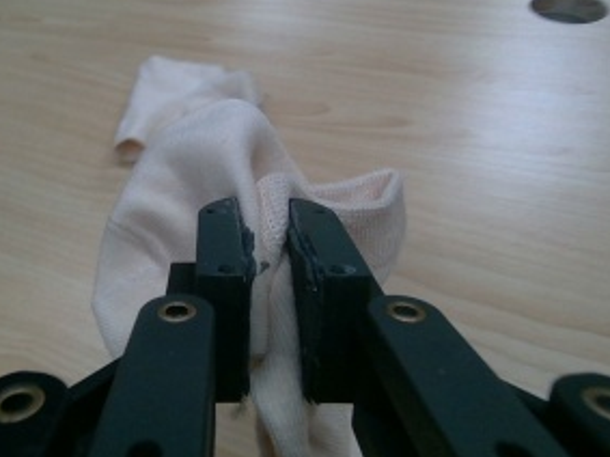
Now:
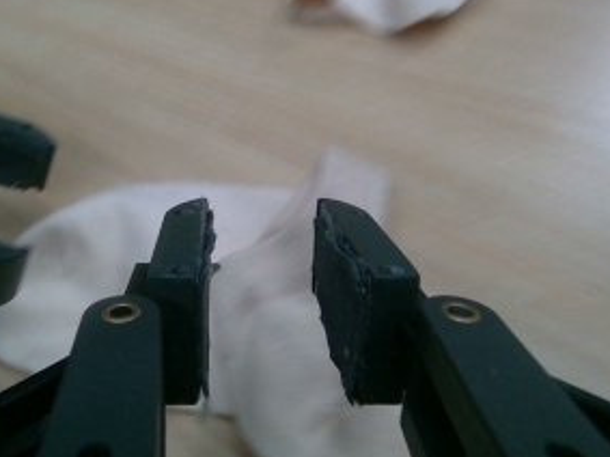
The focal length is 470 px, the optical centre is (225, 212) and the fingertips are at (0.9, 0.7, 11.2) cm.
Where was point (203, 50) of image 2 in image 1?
[48, 192]
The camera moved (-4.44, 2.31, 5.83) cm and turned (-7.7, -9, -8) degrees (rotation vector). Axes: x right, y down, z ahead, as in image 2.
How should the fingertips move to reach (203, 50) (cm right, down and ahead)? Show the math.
In image 1: (48, 192)
Lens distortion: small
With the camera's turn undone = (48, 192) rotated by (7.7, 9, 8) degrees = (134, 111)
Disparity in x = 134 - 203 = -69 px
Pixels from centre = 134 - 225 = -91 px
Depth = (focal length * move right - pixels from centre * move ahead) / disparity = (470 * (-4.44) - (-91) * 5.83) / (-69) = (-2086.8 - (-530.53)) / (-69) = -1556.27 / (-69) = 22.6 cm
Right of the camera = (x - centre x) * depth / focal length = (203 - 225) * 22.6 / 470 = -1.1 cm
Down from the camera = (y - centre y) * depth / focal length = (50 - 212) * 22.6 / 470 = -7.8 cm
From the fingertips = (right, down, depth) - fingertips = (-1.1, -7.8, 22.6) - (0.9, 0.7, 11.2) = (-2.0, -8.5, 11.4) cm
Would the fingertips close on that exact spot? no
